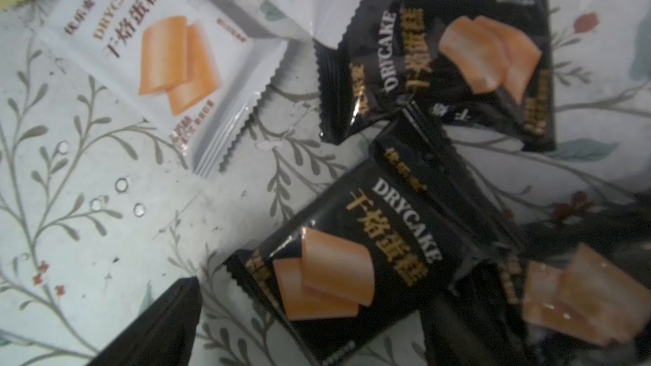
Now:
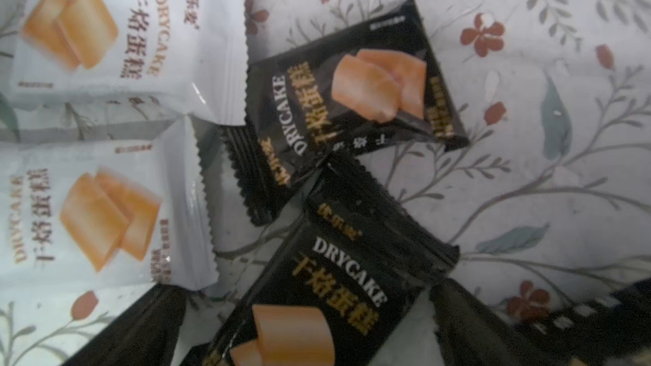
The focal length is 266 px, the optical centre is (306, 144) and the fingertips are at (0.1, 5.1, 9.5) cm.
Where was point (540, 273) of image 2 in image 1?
[597, 187]
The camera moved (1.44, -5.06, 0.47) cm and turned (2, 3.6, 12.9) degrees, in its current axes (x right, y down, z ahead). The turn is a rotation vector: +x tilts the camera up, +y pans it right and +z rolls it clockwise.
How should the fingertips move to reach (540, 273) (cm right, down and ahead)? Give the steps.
Same point in image 1: (597, 187)
Lens distortion: small
With the camera's turn undone = (597, 187) rotated by (-2, -3.6, -12.9) degrees = (566, 133)
Disparity in y = 133 - 273 = -140 px
Pixels from centre = 133 - 144 = -11 px
Depth = (focal length · move down - pixels from centre · move ahead) / disparity = (266 · (-5.06) - (-11) · 0.47) / (-140) = (-1345.96 - (-5.17)) / (-140) = -1340.79 / (-140) = 9.6 cm
Right of the camera ≈ 8.4 cm
Down from the camera ≈ 4.3 cm
Offset = (right, down, depth) - fingertips = (8.4, 4.3, 9.6) - (0.1, 5.1, 9.5) = (8.3, -0.8, 0.1) cm
Is that point where the fingertips would close? no
